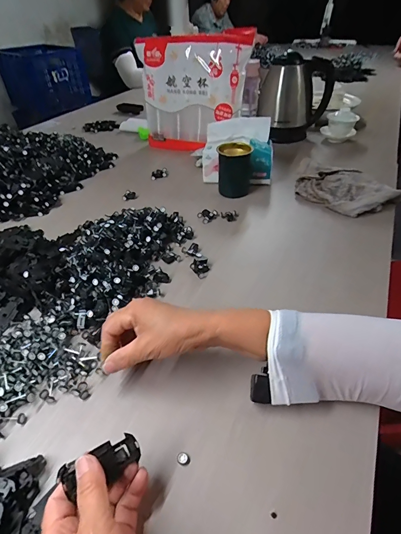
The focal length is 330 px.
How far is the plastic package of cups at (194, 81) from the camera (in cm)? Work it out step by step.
Edges: (192, 34), (191, 151)
Real size ≈ 32.2 cm
Size in the image = √((192 − 191)² + (151 − 34)²) = 117 px
Distance from the camera = focal length × real size / size in the image = 330 × 32.2 / 117 = 90.8 cm
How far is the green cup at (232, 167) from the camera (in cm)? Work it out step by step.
Edges: (234, 142), (234, 198)
Real size ≈ 12.7 cm
Size in the image = 198 − 142 = 56 px
Distance from the camera = focal length × real size / size in the image = 330 × 12.7 / 56 = 74.8 cm
